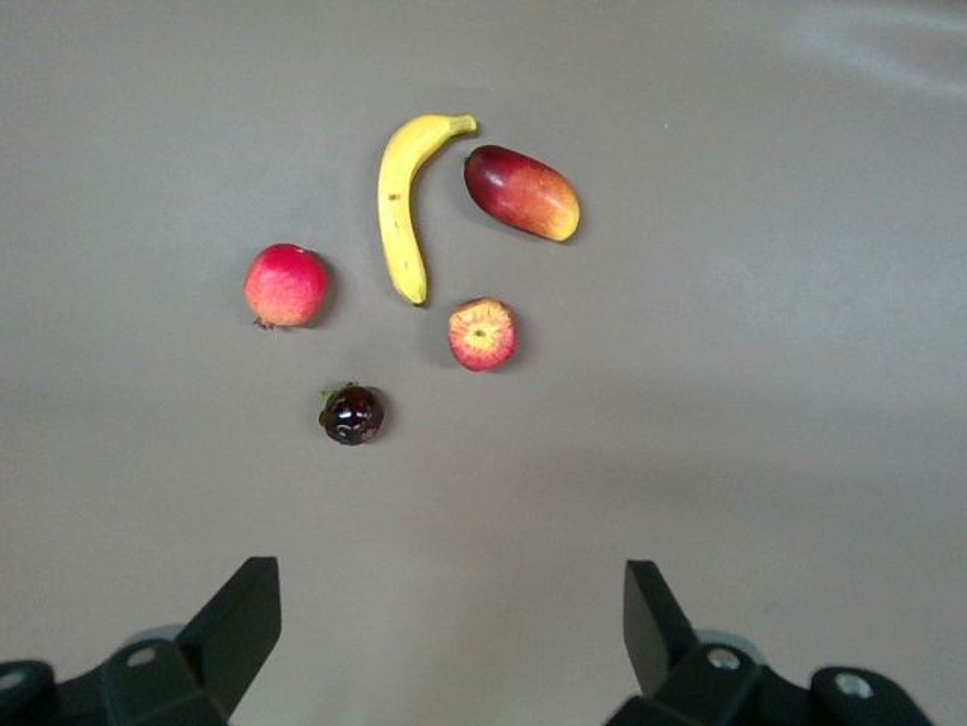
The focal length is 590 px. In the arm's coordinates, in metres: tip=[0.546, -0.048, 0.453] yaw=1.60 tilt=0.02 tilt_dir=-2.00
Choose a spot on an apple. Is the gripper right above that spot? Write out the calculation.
Apple: pixel (484, 336)
Going straight down, the gripper lands at: (486, 393)
Error right in the image ≈ 0.001 m
Error up in the image ≈ 0.061 m
Image right, in the arm's axes = (cos(yaw), sin(yaw)) = (cos(1.60), sin(1.60)) = (-0.029, 1.000)
Image up, in the arm's axes = (-sin(yaw), cos(yaw)) = (-1.000, -0.029)
Move = error right · image right + error up · image up = 0.001 · (-0.029, 1.000) + 0.061 · (-1.000, -0.029) = (-0.061, -0.001) m
Goal = tip + move = (0.546, -0.048) + (-0.061, -0.001) = (0.485, -0.049) m
Length of the move = √((-0.061)² + (-0.001)²) = 0.061 m
Lined up (within 0.02 m)? 0.061 ≥ 0.02, so no
